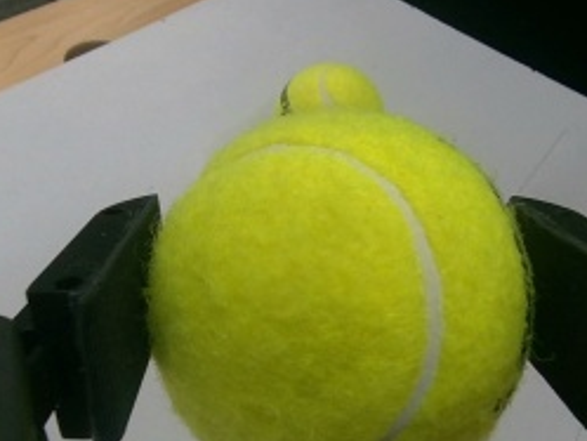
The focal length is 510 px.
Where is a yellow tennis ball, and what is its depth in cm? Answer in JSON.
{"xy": [338, 293], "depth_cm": 7.6}
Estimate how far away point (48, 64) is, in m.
0.389
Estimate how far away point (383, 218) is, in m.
0.078
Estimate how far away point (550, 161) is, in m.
0.379
